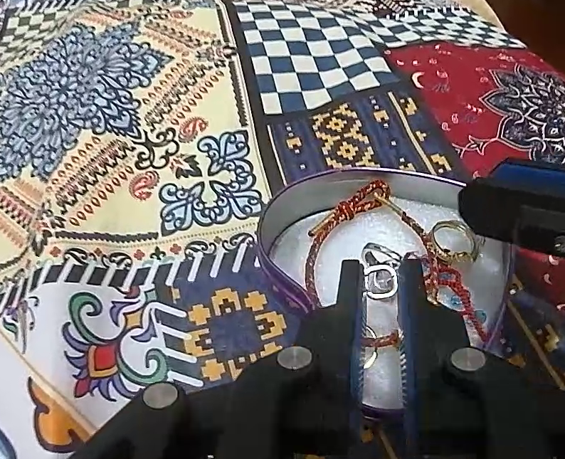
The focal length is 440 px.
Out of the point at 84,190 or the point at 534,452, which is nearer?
the point at 534,452

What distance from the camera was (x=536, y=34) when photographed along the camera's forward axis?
4.392ft

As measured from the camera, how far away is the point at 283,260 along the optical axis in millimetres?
168

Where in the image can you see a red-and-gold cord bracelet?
(354, 199)

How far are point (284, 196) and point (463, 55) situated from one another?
0.590 feet

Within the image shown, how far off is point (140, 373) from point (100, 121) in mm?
128

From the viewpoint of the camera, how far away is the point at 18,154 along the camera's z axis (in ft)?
0.717

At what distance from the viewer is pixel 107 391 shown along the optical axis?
0.157m

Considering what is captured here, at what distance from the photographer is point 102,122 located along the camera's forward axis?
214 mm

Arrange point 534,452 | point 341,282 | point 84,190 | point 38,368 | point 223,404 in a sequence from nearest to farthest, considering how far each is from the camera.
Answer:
point 534,452
point 223,404
point 341,282
point 38,368
point 84,190

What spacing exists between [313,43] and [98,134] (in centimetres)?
14.9

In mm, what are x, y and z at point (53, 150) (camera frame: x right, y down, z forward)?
(-128, -37, 215)

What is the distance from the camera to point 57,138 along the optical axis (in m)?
0.219

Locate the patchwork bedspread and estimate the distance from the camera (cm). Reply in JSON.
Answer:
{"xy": [98, 103], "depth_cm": 21.9}

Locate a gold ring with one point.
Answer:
[452,236]

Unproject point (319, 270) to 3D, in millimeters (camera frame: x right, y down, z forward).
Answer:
(13, 15, 164)

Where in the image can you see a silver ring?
(381, 275)

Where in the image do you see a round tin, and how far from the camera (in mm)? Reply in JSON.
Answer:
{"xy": [277, 215], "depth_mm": 173}

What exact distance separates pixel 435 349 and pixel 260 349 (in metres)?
0.099

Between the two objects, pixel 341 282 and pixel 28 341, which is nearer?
pixel 341 282

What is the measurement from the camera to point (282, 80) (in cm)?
24.6

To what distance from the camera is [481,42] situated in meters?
0.305
